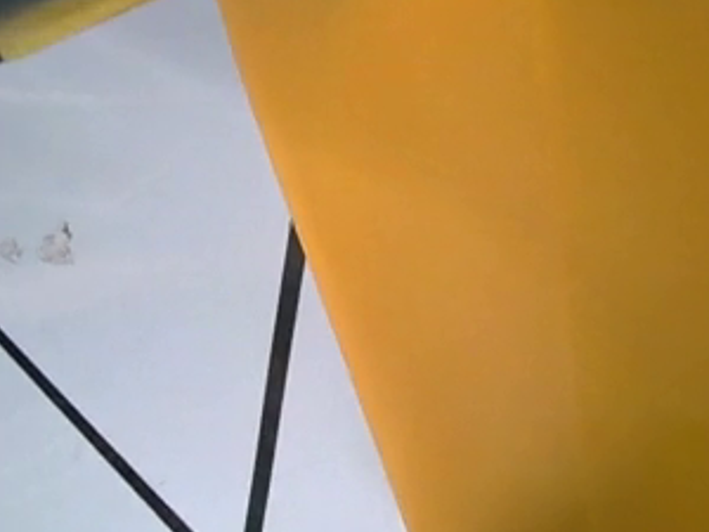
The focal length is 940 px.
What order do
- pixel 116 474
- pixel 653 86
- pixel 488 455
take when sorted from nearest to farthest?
pixel 653 86
pixel 488 455
pixel 116 474

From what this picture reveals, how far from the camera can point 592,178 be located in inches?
3.27

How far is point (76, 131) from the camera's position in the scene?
160 mm

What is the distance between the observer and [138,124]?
0.144 m

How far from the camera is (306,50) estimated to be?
111 millimetres

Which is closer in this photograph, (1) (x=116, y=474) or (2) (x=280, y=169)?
(2) (x=280, y=169)

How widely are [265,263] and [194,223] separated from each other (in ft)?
0.056

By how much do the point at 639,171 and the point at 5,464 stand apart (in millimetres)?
170

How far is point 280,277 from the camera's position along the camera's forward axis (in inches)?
4.79

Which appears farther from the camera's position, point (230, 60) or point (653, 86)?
point (230, 60)

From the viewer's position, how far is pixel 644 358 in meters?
0.081

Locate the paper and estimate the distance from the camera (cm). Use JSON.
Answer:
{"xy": [696, 216], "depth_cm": 7.6}

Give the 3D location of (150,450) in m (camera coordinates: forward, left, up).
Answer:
(0.155, 0.033, -0.030)

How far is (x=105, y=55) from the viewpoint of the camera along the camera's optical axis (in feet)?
0.487

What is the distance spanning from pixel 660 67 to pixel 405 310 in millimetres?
40

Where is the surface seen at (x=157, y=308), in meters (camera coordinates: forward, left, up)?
(0.147, 0.030, -0.007)

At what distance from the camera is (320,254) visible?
0.114 metres

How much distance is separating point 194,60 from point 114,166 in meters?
0.029
